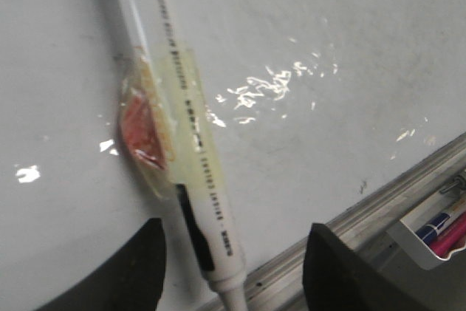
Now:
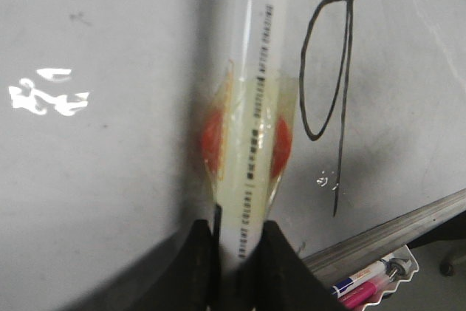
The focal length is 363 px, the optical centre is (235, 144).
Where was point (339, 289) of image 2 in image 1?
[436, 227]
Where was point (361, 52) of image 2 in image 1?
out of view
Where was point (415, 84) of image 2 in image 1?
[434, 5]
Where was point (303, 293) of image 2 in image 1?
on the gripper
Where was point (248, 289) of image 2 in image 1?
moved
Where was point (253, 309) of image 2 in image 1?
moved
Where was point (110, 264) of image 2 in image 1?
hidden
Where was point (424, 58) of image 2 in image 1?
out of view
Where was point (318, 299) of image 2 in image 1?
on the gripper
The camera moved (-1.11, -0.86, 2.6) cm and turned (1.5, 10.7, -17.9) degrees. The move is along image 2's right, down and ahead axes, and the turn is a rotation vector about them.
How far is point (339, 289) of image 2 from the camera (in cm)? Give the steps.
Same point in image 1: (436, 227)
Lens distortion: small
With the camera's turn undone = (436, 227) rotated by (-1.5, -10.7, 17.9) degrees = (324, 275)
Parallax in x = 324 − 339 = -15 px
Pixels from centre = 324 − 235 = 89 px
Depth = (focal length × move right − pixels from centre × move ahead) ÷ parallax = (363 × (-1.11) − 89 × 2.6) ÷ (-15) = (-402.93 − 231.4) ÷ (-15) = -634.33 ÷ (-15) = 42.3 cm
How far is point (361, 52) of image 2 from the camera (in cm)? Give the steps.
Same point in image 1: out of view, so can't triangulate
Depth by eye ≈ 18.1 cm
